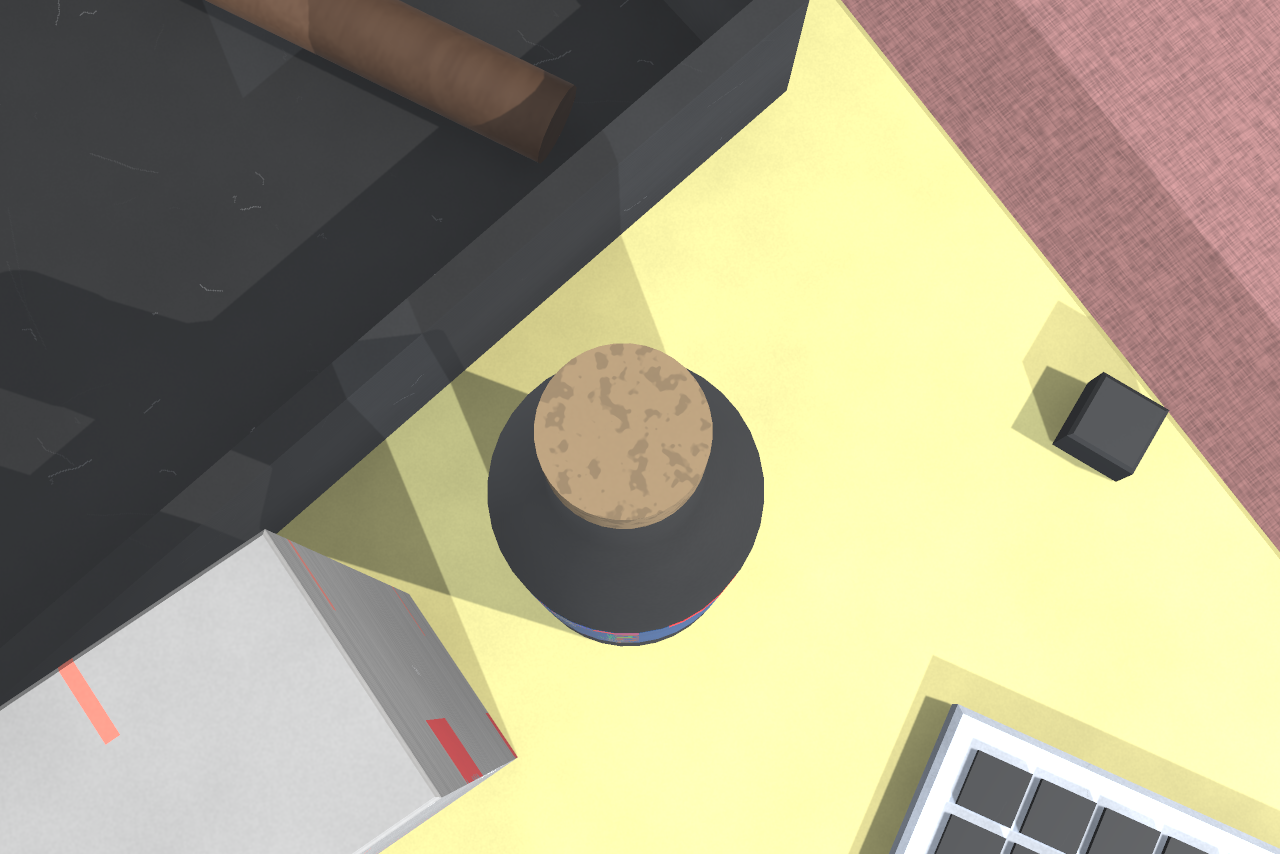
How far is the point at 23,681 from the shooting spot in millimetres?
468

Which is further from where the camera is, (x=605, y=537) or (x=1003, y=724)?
(x=1003, y=724)

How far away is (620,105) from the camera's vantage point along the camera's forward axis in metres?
0.56

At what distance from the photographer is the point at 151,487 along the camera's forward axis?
544mm

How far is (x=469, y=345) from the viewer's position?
1.737ft

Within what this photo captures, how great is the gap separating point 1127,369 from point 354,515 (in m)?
0.23

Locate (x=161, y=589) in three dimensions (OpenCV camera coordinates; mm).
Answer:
(-126, 43, 496)

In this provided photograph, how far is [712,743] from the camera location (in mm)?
537

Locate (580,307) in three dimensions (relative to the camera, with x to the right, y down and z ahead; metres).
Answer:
(-0.017, -0.035, 0.555)

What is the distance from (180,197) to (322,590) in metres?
0.24

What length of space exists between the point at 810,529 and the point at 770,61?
0.13 metres

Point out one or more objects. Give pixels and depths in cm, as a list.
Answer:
- cube (1110, 427): 52.9 cm

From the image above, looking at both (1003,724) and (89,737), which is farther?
(1003,724)

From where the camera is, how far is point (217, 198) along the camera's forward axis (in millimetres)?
556

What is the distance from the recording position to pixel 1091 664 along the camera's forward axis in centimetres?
54.1

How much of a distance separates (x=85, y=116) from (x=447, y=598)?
179 mm

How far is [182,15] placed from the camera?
0.56m
